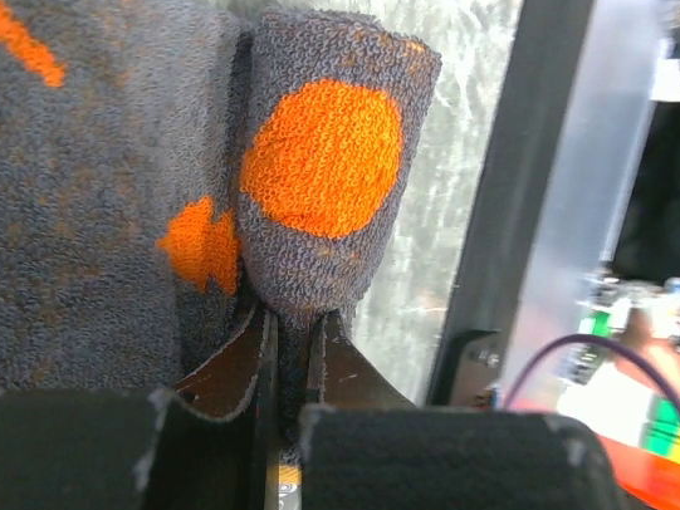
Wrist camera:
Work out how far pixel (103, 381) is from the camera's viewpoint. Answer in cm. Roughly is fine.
12 cm.

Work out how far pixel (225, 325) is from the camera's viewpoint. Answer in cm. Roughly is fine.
15 cm.

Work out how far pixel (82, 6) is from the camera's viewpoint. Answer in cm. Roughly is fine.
10 cm.

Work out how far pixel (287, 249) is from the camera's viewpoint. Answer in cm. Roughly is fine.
12 cm.

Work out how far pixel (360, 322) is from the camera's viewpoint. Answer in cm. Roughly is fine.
21 cm.

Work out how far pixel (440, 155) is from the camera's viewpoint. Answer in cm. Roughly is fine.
24 cm.

